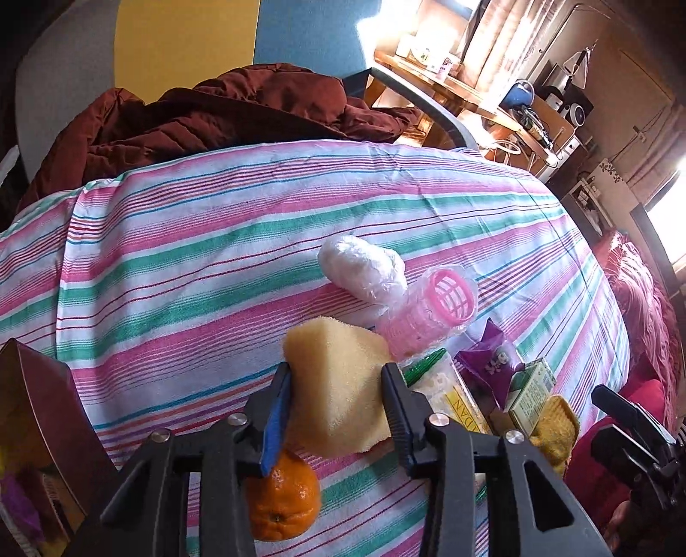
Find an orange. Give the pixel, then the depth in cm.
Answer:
column 284, row 499, 7.8 cm
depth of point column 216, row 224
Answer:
17.7 cm
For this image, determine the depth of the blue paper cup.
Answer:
no blue paper cup in this image
